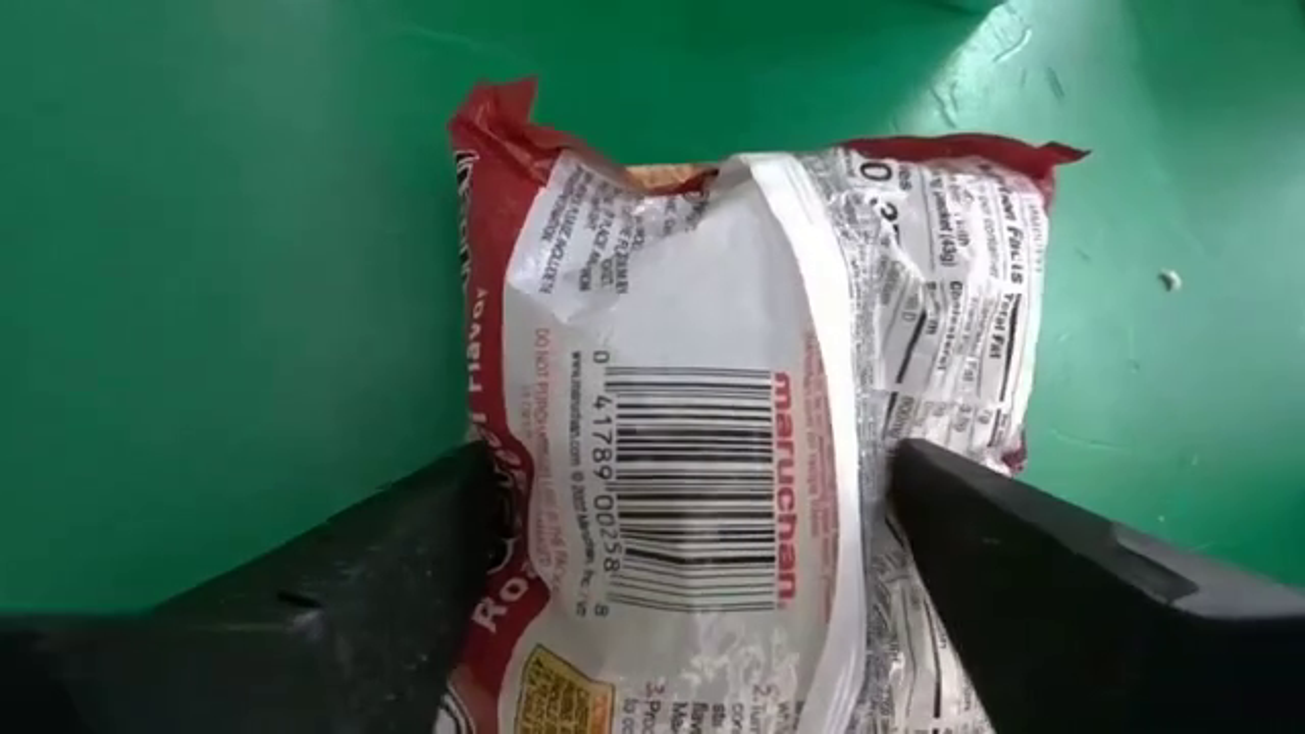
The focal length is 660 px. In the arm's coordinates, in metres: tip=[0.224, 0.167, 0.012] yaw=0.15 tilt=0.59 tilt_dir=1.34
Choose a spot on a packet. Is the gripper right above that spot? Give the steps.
Packet: pixel (745, 315)
Going straight down, the gripper lands at: (711, 474)
Offset right in the picture ≈ -0.005 m (measured parallel to the ground, though from here the point appears right of the landing spot)
Offset up in the picture ≈ 0.020 m
Picture right, in the arm's axes = (cos(yaw), sin(yaw)) = (cos(0.15), sin(0.15)) = (0.989, 0.149)
Picture up, in the arm's axes = (-sin(yaw), cos(yaw)) = (-0.149, 0.989)
Move = offset right × picture right + offset up × picture up = -0.005 × (0.989, 0.149) + 0.020 × (-0.149, 0.989) = (-0.008, 0.019) m
New position = tip + move = (0.224, 0.167) + (-0.008, 0.019) = (0.216, 0.186) m
Distance to move = √((-0.008)² + 0.019²) = 0.021 m
Lined up (within 0.02 m)? 0.021 ≥ 0.02, so no
